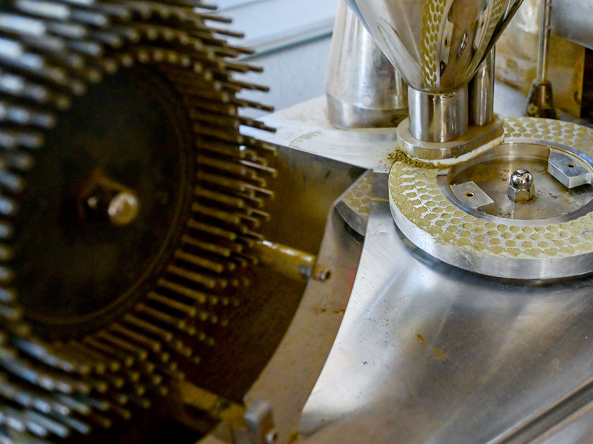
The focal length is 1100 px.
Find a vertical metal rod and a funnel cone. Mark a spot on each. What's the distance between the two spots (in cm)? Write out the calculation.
Vertical metal rod: at (542, 82), depth ≈ 169.5 cm
Funnel cone: at (436, 26), depth ≈ 136.6 cm
Offset in the image plane ≈ 18.8 cm
Depth offset = 169.5 − 136.6 = 32.9 cm
Total distance = √(offset in the image plane² + depth offset²) = √(18.8² + 32.9²) = 37.9 cm
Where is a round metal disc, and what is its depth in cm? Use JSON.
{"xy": [544, 230], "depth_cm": 141.4}
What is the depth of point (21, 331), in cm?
98.8
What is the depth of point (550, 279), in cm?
140.9
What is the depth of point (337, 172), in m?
1.25
